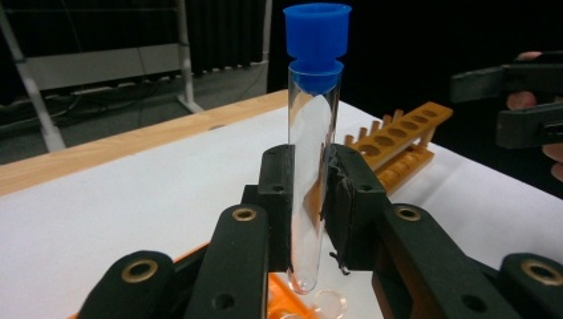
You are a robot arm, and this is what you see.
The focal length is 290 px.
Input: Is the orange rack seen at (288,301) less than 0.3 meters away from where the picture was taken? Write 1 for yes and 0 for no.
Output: 1
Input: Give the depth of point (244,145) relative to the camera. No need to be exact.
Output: ~0.43 meters
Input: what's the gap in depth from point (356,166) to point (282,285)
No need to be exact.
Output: ~0.12 meters
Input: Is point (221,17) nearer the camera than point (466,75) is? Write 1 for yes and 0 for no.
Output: 0
